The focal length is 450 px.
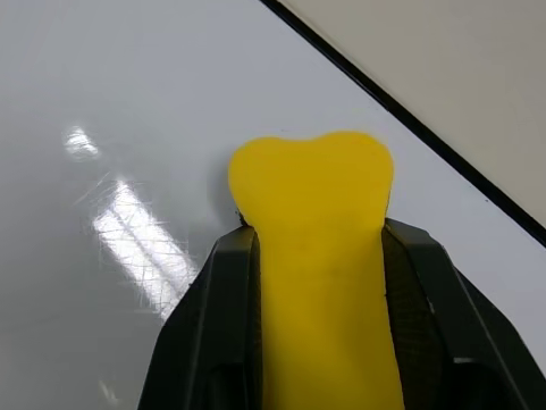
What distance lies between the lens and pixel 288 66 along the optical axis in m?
0.128

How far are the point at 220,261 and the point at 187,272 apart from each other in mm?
34

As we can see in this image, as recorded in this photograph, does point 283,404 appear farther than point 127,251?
No

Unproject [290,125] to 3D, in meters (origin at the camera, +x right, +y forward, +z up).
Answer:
(0.005, 0.123, 0.022)

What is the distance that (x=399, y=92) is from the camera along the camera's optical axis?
133 mm

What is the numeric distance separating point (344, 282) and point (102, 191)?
0.066m

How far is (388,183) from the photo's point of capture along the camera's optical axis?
3.92 inches

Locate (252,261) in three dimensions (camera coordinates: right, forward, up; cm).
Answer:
(-0.4, 8.3, -1.0)

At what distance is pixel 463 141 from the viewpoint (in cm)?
12.9

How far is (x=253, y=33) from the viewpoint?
0.131m

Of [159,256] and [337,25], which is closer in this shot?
[159,256]

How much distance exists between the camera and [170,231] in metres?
0.114

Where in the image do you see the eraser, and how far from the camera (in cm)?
(315, 267), 9.2 cm

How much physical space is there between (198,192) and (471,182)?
2.90 inches

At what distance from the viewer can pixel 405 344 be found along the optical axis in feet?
0.255

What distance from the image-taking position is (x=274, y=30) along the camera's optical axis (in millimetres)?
132

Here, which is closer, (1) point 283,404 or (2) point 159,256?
(1) point 283,404
